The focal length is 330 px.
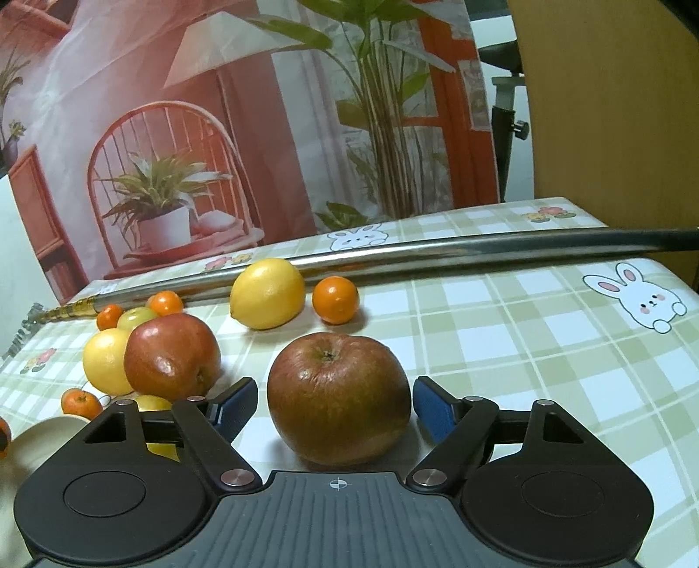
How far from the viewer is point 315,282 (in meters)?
0.307

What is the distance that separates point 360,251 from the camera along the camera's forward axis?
290 mm

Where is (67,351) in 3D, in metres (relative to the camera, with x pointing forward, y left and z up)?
(0.327, 0.361, -0.061)

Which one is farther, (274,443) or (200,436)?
(274,443)

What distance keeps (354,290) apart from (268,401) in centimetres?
13.4

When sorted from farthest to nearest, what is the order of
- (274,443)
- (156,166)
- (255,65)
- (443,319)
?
(156,166), (255,65), (443,319), (274,443)

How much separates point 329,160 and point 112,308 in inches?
18.21

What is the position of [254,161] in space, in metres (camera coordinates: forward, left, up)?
(0.590, 0.160, 0.286)

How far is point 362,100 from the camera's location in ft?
1.702

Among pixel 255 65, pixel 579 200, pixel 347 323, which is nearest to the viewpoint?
pixel 347 323

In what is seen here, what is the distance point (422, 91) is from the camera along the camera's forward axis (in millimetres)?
500

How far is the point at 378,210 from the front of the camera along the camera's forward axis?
0.638m

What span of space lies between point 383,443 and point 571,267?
0.246 m

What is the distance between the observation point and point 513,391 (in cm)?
16.0

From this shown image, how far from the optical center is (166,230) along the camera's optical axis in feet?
2.179

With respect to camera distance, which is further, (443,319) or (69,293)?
(69,293)

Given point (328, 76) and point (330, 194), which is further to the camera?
point (330, 194)

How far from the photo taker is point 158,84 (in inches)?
18.98

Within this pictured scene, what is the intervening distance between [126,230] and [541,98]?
88.5cm

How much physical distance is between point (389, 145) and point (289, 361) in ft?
1.837

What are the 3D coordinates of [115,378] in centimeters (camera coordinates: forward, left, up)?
(21.0, 17.1, -5.6)

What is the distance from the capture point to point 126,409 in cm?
7.8

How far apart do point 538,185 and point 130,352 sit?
22.96 inches
